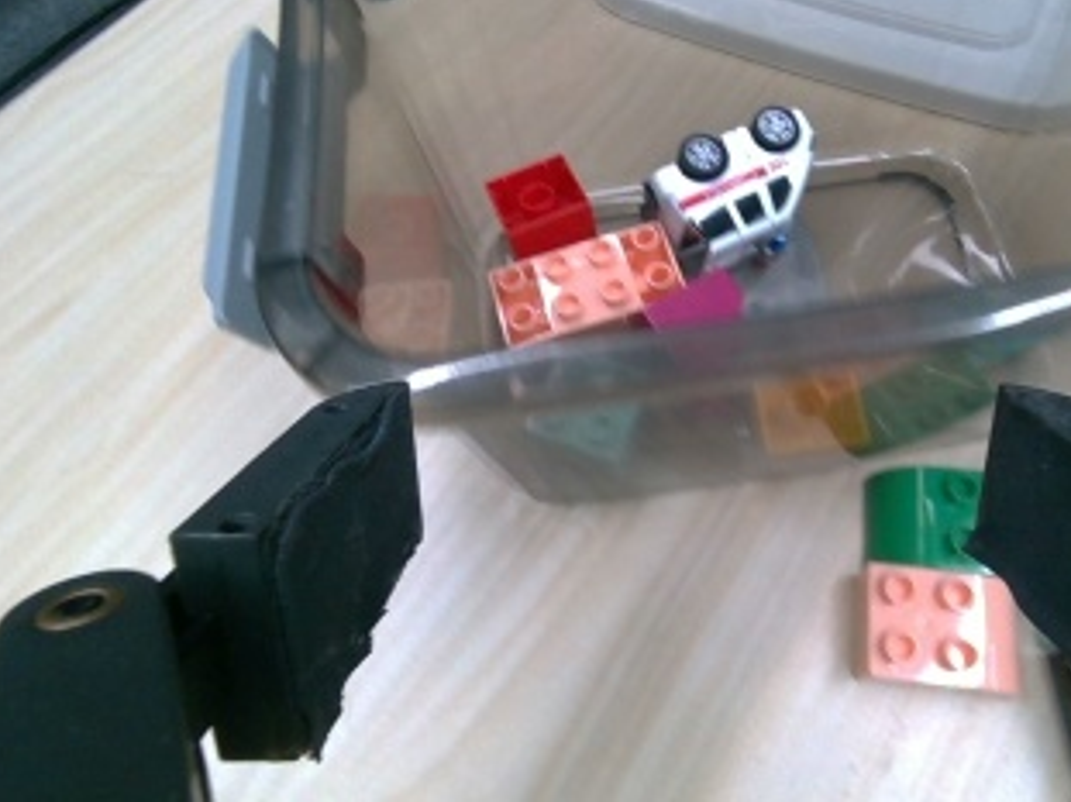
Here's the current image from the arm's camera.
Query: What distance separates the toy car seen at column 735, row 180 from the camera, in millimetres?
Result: about 252 mm
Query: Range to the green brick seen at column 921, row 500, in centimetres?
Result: about 23 cm
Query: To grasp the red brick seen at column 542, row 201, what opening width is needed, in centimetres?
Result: about 3 cm
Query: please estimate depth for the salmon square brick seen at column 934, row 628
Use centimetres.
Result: about 21 cm
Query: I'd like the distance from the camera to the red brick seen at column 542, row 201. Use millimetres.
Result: about 277 mm
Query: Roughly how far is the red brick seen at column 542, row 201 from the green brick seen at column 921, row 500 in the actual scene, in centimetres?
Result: about 17 cm
